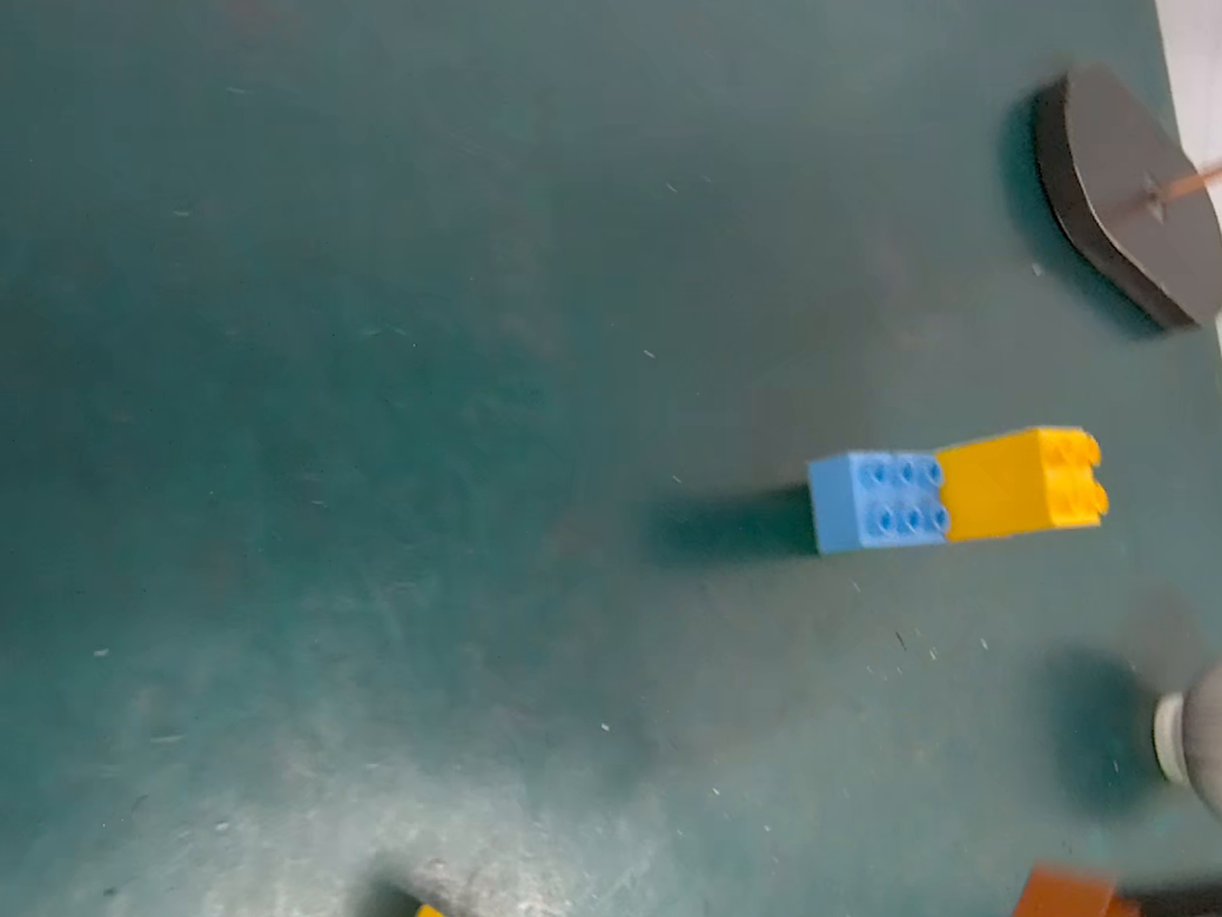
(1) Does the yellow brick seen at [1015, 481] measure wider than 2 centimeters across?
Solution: Yes.
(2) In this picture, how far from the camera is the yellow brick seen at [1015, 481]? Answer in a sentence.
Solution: In this image, the depth of the yellow brick seen at [1015, 481] is roughly 27.3 centimeters.
